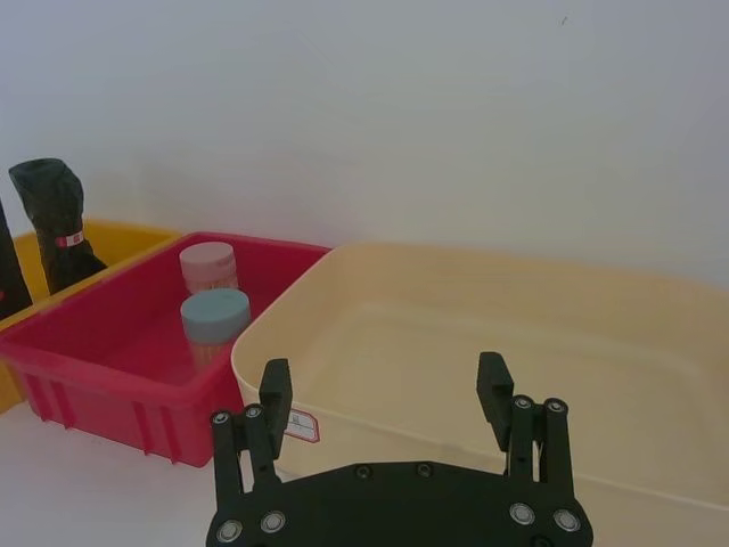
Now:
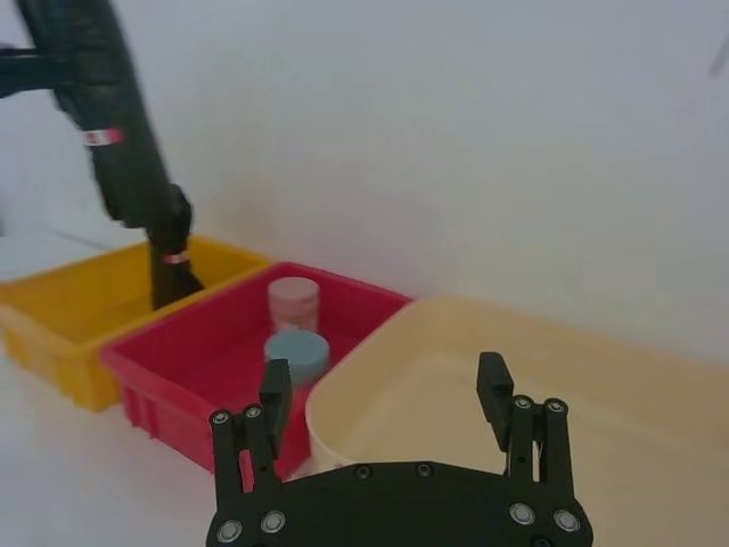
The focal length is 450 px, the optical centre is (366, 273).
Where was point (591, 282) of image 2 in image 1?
[496, 205]
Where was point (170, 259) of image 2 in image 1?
[64, 241]
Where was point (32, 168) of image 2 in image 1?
out of view
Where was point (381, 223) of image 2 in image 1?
[288, 177]
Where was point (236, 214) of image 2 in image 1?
[133, 188]
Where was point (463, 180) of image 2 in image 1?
[363, 121]
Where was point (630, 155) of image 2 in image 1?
[515, 77]
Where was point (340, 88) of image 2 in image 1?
[224, 37]
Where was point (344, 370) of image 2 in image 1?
[268, 320]
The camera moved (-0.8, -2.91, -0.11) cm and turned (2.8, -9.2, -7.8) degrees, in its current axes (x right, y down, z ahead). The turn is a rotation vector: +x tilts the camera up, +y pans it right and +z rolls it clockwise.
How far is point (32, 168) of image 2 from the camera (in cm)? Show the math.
Match in image 1: out of view, so can't triangulate
Depth ≈ 72.2 cm
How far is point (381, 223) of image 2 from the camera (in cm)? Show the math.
Match in image 1: (288, 177)
Lens distortion: small
Without the rotation = (288, 177) rotated by (-2.8, 9.2, 7.8) degrees = (373, 196)
Disparity in y = 196 - 223 = -27 px
Pixels from centre = 196 - 273 = -77 px
Depth = (focal length × move down - pixels from centre × move ahead) / disparity = (450 × (-2.91) - (-77) × (-0.11)) / (-27) = (-1309.5 - 8.47) / (-27) = -1317.97 / (-27) = 48.8 cm
